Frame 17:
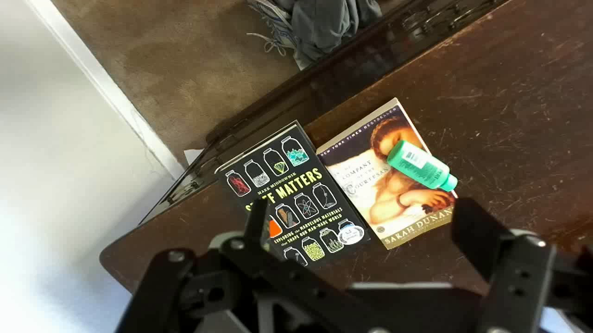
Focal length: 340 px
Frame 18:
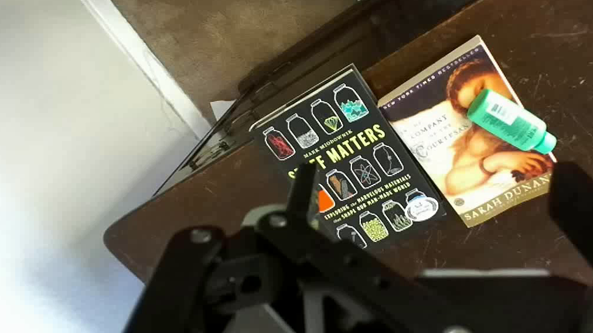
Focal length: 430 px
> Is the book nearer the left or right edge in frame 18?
right
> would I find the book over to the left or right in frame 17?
right
